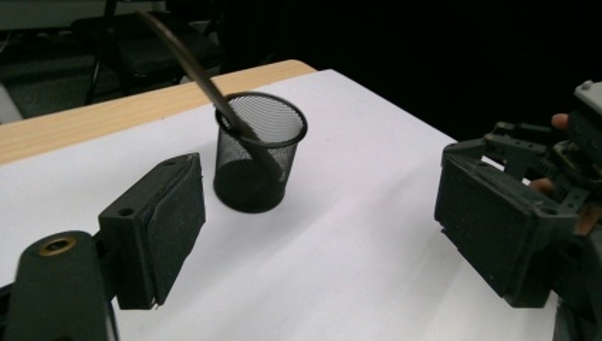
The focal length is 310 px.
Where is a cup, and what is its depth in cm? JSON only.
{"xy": [253, 159], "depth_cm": 28.3}
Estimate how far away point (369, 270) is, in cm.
31.5
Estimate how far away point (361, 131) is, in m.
0.51
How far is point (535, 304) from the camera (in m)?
0.07
